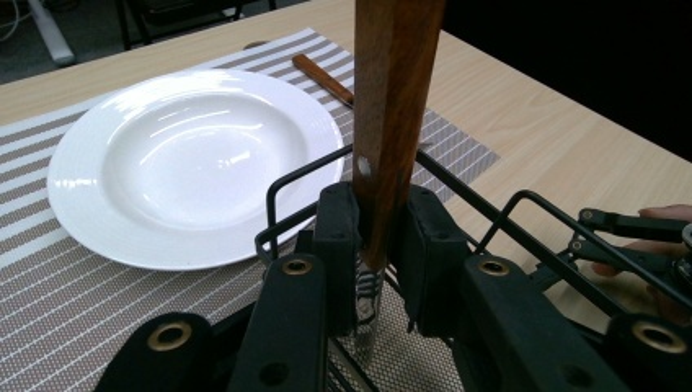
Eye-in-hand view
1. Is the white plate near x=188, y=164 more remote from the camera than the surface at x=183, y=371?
yes
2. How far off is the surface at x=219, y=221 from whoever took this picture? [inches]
~10.2 inches
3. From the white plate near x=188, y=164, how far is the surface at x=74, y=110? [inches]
~5.6 inches
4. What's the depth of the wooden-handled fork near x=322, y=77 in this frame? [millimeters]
~382 millimeters
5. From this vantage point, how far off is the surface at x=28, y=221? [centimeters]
~25.3 centimeters
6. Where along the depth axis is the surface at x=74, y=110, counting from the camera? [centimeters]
~33.0 centimeters
